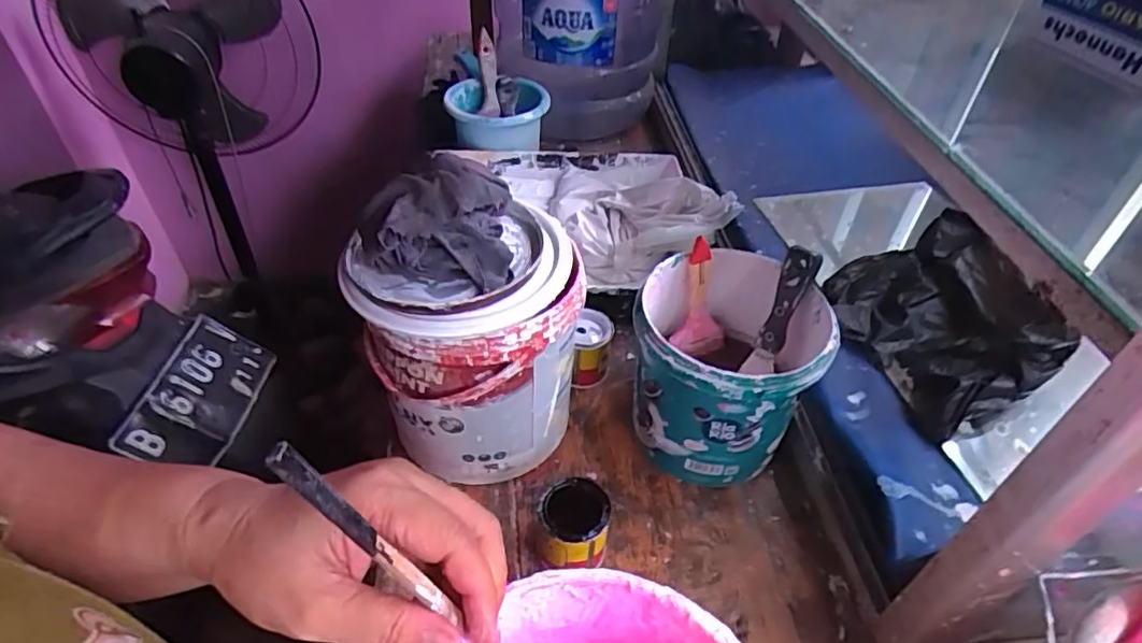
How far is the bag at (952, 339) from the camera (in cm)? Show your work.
Endpoints: (847, 263), (980, 431)
Physical size ≈ 22.3 cm
Size in pixels = √((980 - 847)² + (431 - 263)²) = 214 px
Focal length ≈ 640 px
Depth = focal length × physical size / size in pixels = 640 × 22.3 / 214 = 66.7 cm
